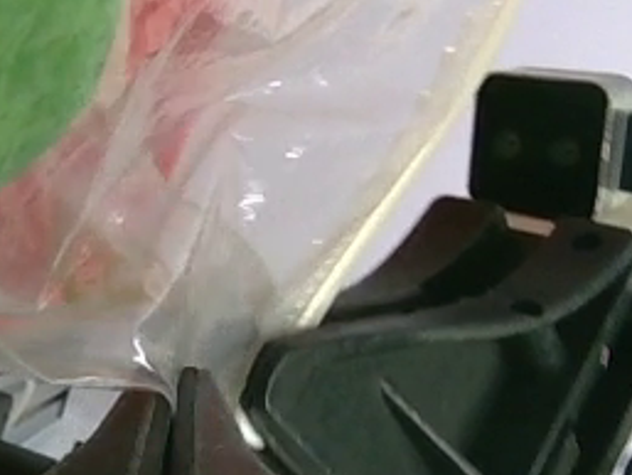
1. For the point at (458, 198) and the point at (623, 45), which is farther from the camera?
The point at (623, 45), it's more distant.
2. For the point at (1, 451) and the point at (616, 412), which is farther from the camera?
The point at (1, 451), it's more distant.
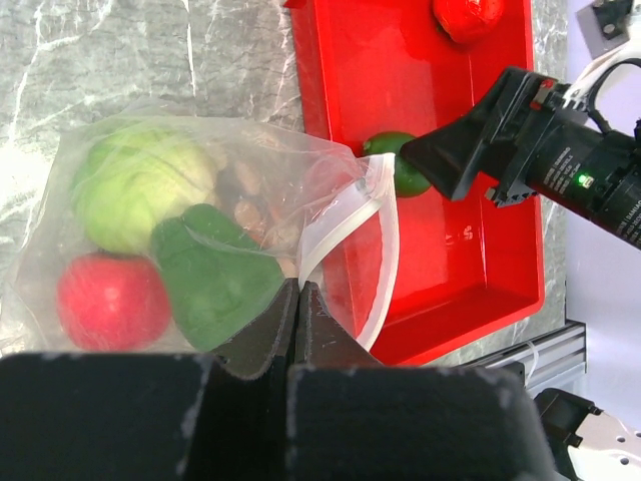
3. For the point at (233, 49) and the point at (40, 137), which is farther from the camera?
The point at (233, 49), it's more distant.
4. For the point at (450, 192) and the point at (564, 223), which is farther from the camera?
The point at (564, 223), it's more distant.
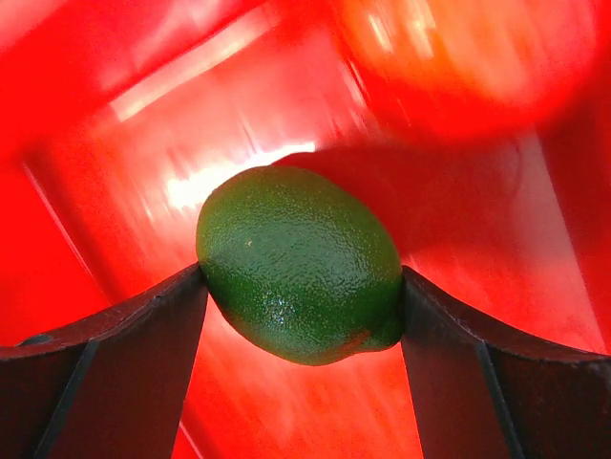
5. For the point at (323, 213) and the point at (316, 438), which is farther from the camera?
The point at (316, 438), it's more distant.
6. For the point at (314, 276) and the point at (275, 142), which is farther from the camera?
The point at (275, 142), it's more distant.
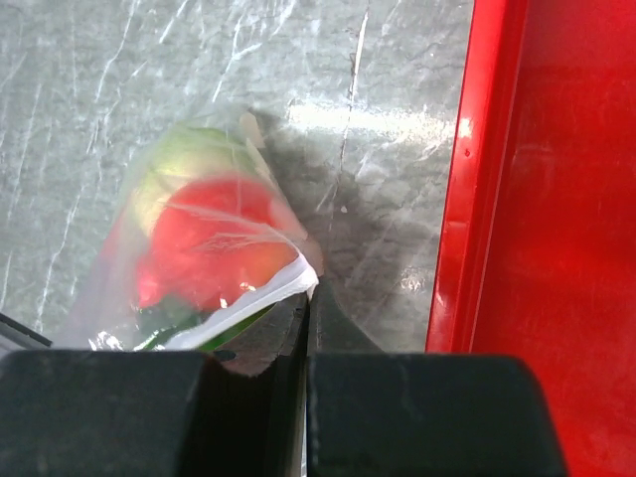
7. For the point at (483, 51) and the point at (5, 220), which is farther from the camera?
The point at (5, 220), it's more distant.
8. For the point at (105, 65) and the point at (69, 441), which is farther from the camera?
The point at (105, 65), it's more distant.
